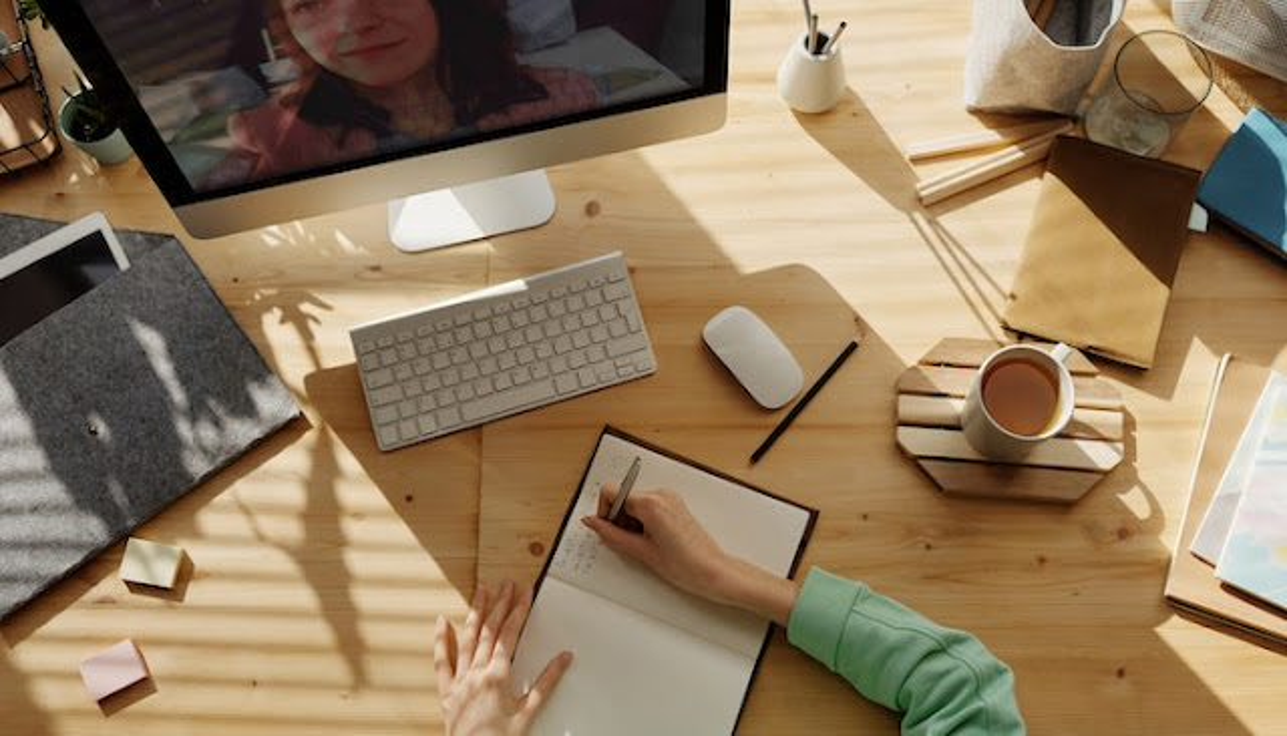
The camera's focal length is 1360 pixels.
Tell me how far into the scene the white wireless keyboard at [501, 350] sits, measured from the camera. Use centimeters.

130.1 cm

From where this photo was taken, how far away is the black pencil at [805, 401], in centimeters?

129.0 cm

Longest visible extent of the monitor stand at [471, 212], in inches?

6.7 in

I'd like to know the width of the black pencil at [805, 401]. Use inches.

0.3 in

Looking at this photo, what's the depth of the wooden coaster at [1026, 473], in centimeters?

124.5 cm

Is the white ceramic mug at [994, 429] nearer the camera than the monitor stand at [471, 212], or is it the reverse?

The white ceramic mug

